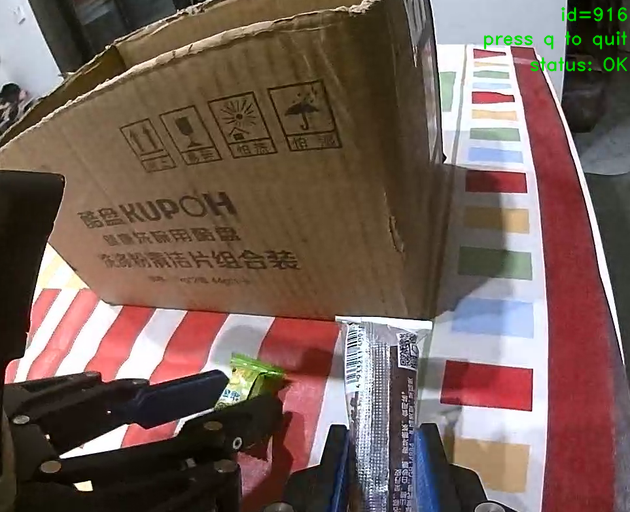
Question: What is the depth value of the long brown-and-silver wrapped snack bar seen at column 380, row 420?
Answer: approximately 10.7 centimeters

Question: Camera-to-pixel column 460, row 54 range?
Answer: approximately 44.1 centimeters

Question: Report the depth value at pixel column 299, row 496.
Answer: approximately 8.0 centimeters

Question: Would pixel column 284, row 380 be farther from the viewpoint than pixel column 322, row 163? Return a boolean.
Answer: true

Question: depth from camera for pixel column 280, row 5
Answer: approximately 21.7 centimeters

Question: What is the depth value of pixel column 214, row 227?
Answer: approximately 16.7 centimeters

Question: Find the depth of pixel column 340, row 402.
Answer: approximately 17.4 centimeters

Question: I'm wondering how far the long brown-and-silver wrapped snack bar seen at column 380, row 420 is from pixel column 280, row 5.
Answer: approximately 23.6 centimeters

